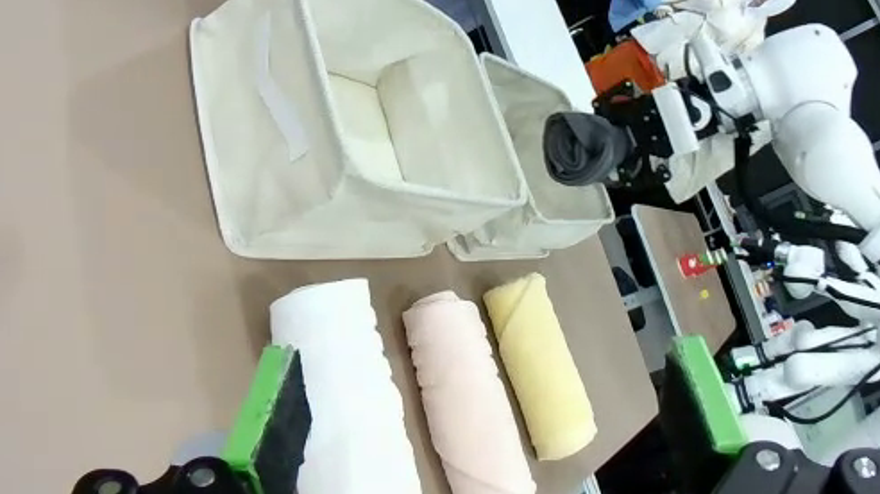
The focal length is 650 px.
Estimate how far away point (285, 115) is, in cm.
45.5
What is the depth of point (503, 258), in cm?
84.3
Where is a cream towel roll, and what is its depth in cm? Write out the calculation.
Location: (532, 342)
Endpoints: (510, 283), (572, 453)
Apparent size = √((572 − 510)² + (453 − 283)²) = 181 px
Actual size ≈ 20.7 cm
Distance from the camera = focal length × actual size ÷ apparent size = 650 × 20.7 ÷ 181 = 74.3 cm
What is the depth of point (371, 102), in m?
0.71
